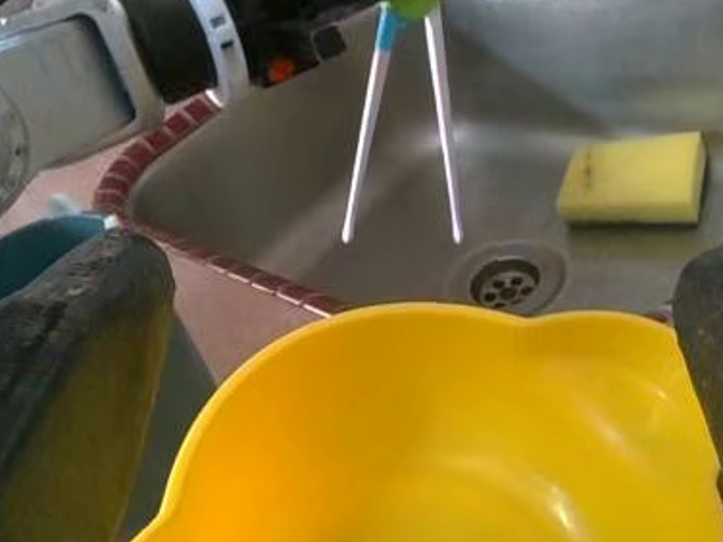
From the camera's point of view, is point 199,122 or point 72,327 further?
point 199,122

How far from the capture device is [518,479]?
7.41 inches

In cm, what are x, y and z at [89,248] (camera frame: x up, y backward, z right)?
(0.3, -9.1, -3.2)

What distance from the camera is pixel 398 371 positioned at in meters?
0.19

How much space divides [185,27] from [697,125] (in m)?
0.38

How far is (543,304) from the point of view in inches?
20.41

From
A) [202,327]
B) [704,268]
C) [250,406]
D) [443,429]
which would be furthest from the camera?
[202,327]

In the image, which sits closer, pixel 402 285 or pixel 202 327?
pixel 202 327

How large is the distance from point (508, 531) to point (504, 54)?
48.4cm

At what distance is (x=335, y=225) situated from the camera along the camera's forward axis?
2.135ft

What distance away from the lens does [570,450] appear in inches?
7.23

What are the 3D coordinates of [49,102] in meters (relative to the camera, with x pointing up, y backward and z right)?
(0.060, -0.273, -0.111)

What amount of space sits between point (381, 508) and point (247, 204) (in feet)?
1.44

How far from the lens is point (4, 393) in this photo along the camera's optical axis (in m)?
0.06

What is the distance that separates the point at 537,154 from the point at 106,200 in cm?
33.8

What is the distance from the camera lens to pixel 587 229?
0.56 m

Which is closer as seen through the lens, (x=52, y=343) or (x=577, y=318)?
(x=52, y=343)

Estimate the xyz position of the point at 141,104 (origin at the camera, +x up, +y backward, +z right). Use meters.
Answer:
(0.063, -0.290, -0.083)

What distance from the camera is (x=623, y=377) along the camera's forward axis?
18.2 centimetres

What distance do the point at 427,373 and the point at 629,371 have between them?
0.05 m

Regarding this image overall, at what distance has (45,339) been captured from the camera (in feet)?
0.23

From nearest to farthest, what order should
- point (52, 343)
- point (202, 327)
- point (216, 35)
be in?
point (52, 343) → point (216, 35) → point (202, 327)
